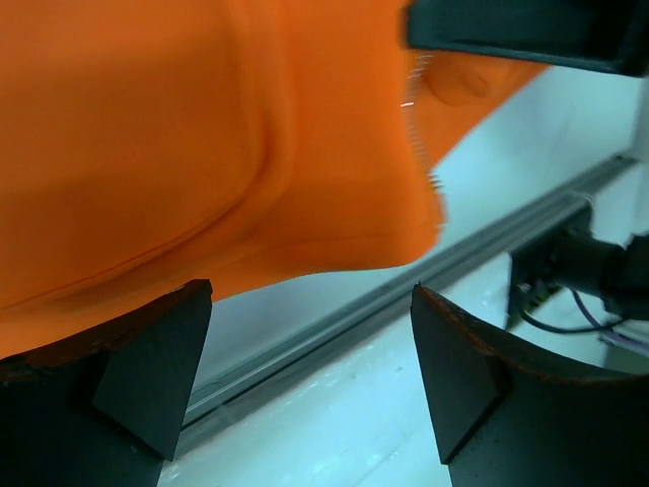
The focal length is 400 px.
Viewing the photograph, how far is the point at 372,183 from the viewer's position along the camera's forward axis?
152 mm

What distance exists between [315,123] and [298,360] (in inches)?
6.51

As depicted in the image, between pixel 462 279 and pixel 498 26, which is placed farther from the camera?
pixel 462 279

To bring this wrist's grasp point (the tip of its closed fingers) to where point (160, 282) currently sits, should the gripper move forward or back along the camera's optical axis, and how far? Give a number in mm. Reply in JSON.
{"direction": "forward", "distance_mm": 30}

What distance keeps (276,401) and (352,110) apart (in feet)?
0.61

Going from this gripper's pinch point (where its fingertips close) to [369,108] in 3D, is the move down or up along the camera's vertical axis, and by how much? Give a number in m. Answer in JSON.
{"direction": "up", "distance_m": 0.066}

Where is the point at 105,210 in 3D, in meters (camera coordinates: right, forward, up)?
(-0.087, 0.157, 0.015)

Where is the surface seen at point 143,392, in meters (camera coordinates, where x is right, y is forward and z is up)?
(-0.044, 0.096, -0.035)

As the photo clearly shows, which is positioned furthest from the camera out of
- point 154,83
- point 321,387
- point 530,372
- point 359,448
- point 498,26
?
point 359,448

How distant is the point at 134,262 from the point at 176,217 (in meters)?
0.03

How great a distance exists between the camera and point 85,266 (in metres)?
0.16

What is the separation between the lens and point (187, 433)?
0.729ft

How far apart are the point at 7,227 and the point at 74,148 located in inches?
1.42

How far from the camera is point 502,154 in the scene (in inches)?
14.10

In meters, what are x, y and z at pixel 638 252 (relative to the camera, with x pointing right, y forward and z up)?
(0.315, 0.395, -0.005)

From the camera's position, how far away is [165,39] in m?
0.15

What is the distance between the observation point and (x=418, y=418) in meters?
0.38

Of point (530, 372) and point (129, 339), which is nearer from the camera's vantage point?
point (530, 372)

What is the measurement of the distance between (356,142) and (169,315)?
0.288 ft

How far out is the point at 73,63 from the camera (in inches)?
5.58

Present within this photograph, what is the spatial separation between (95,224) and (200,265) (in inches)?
1.86

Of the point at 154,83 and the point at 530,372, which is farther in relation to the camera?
the point at 154,83

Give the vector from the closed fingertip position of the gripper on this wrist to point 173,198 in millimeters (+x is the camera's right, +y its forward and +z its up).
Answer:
(-59, 23, 38)

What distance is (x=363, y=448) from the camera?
1.078 ft

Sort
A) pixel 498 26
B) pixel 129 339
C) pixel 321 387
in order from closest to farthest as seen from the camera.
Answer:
pixel 129 339
pixel 498 26
pixel 321 387

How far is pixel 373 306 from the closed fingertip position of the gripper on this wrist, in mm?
156

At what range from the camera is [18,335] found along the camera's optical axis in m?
0.15
